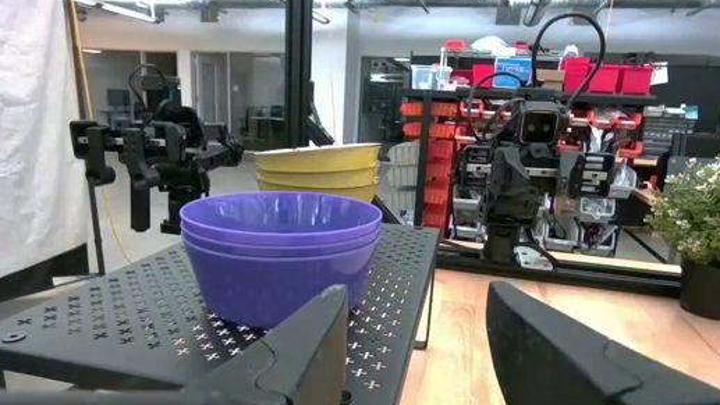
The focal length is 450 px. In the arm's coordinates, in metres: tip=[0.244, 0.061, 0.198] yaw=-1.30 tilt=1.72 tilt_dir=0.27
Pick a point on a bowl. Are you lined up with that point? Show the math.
Bowl: at (258, 290)
Spot straight below the gripper: below the image
Offset right in the image ~ -0.070 m
Offset up in the image ~ 0.123 m
Image right, in the arm's axes = (cos(yaw), sin(yaw)) = (cos(-1.30), sin(-1.30)) = (0.267, -0.964)
Image up, in the arm's axes = (-sin(yaw), cos(yaw)) = (0.964, 0.267)
Move = offset right * image right + offset up * image up = -0.070 * (0.267, -0.964) + 0.123 * (0.964, 0.267) = (0.100, 0.100) m
New position = tip + move = (0.244, 0.061) + (0.100, 0.100) = (0.344, 0.161) m
Length of the move = sqrt(0.100**2 + 0.100**2) = 0.141 m
Lined up (within 0.02 m)? 0.141 >= 0.02, so no
